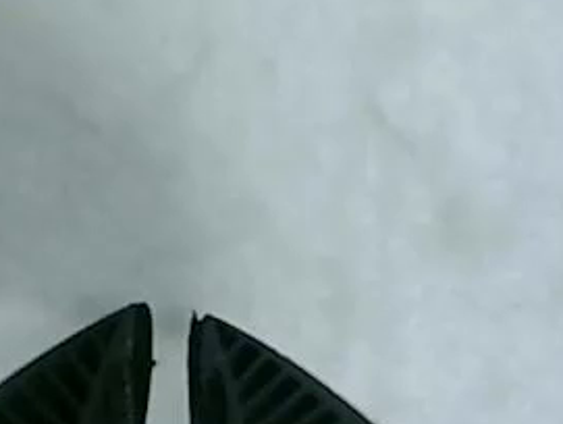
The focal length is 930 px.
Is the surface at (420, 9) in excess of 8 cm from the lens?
Yes
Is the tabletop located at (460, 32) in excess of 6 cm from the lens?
Yes
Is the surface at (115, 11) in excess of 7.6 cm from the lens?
Yes
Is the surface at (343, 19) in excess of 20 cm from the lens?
No
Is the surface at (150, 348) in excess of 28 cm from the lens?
No
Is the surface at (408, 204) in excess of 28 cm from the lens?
No
